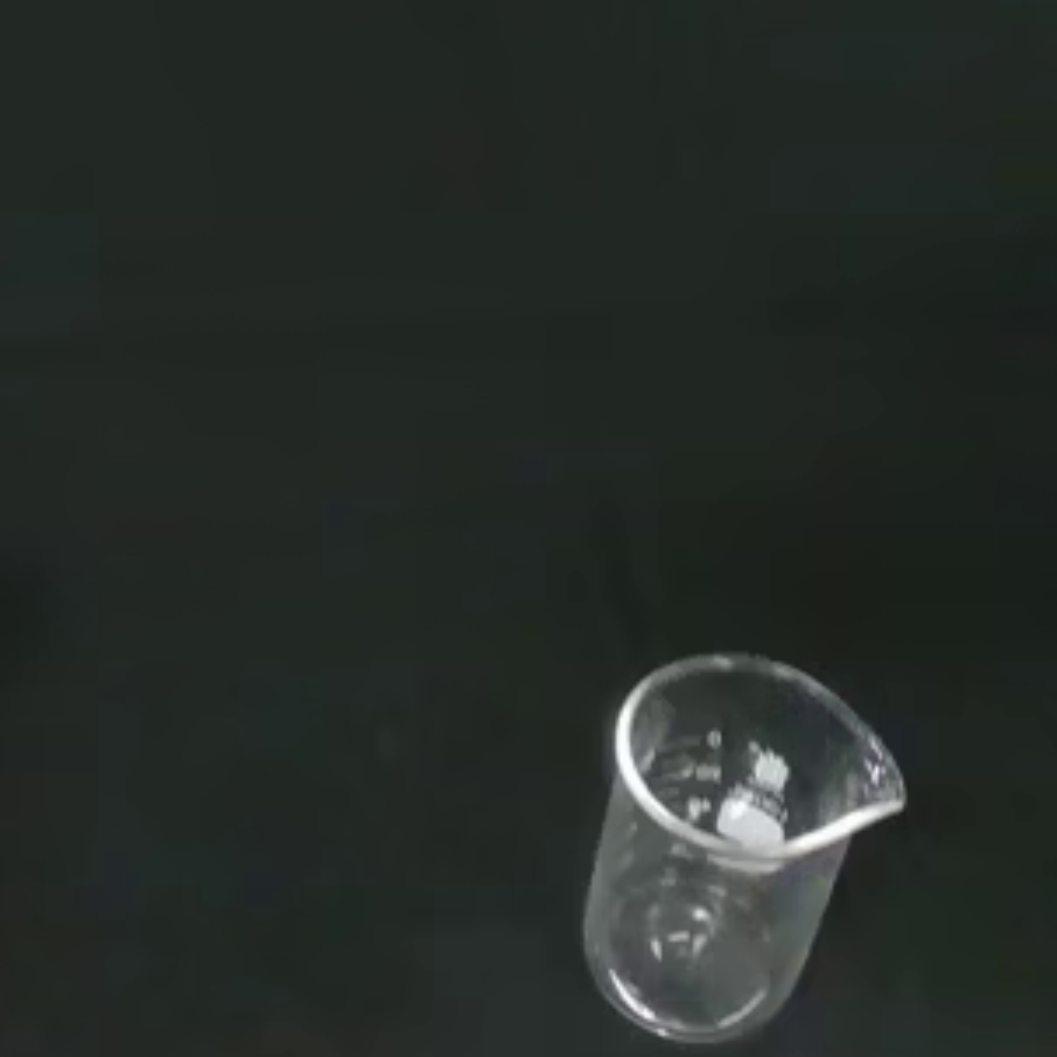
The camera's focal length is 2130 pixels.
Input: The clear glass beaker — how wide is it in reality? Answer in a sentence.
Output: It's about 2.1 inches across.
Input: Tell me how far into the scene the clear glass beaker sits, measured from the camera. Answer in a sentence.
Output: The depth is 18.9 inches.
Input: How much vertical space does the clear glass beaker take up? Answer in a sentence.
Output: It stands 3.1 inches high.
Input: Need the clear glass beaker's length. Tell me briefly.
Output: 3.4 inches or so.
